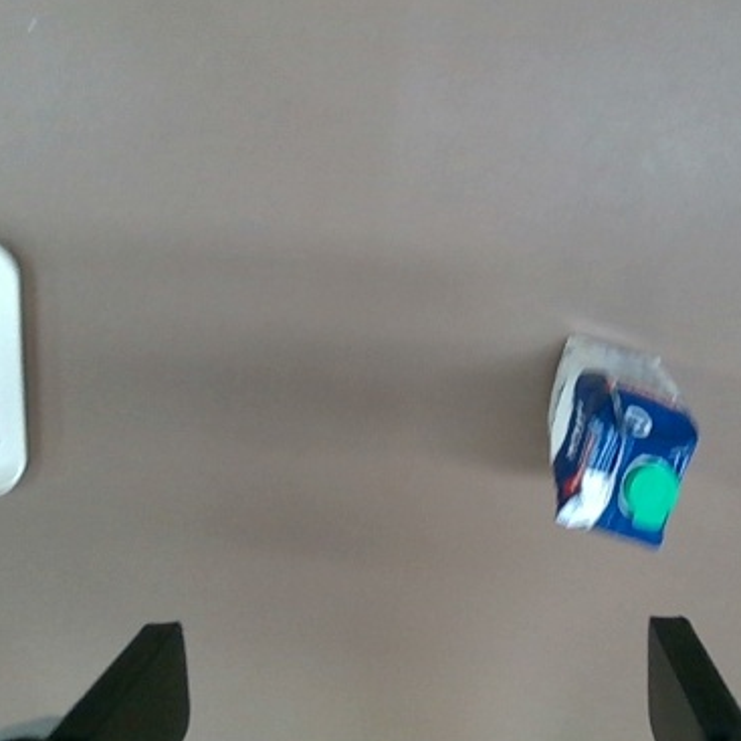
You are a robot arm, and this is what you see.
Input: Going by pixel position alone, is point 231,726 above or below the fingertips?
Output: Below
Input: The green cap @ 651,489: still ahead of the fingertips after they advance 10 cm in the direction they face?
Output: Yes
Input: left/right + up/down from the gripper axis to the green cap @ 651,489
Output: Right 0.115 m / down 0.052 m
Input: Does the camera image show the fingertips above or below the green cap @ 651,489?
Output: Below
